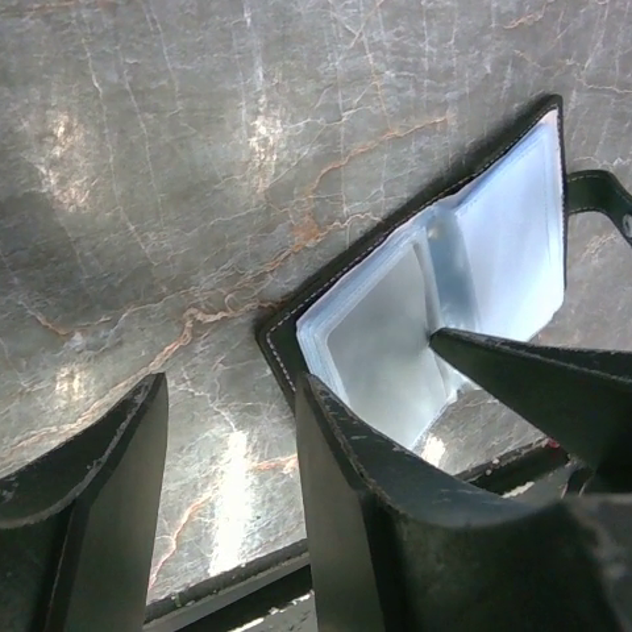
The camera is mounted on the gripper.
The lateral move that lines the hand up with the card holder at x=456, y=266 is 84 mm to the right.
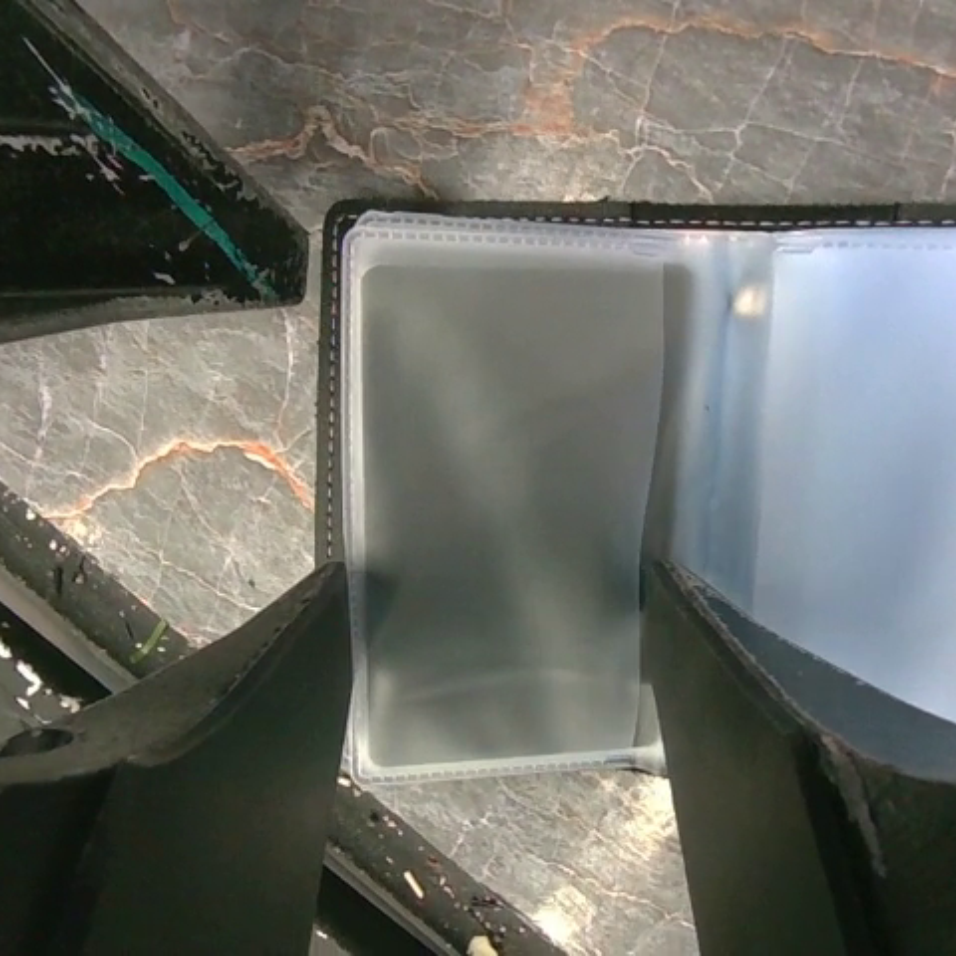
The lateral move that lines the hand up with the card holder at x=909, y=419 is 64 mm to the right.
